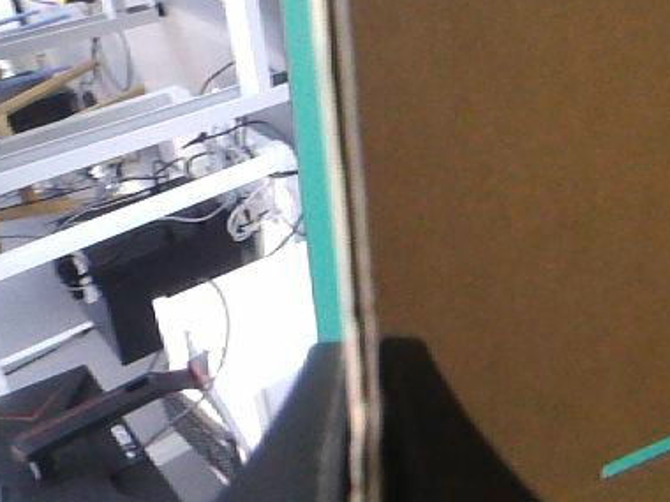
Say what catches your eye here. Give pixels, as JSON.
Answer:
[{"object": "box", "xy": [600, 132]}]

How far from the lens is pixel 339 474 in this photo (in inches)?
3.40

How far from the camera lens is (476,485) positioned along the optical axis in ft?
0.271

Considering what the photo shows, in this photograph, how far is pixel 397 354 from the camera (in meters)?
0.112

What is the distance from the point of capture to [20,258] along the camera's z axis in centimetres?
205.7
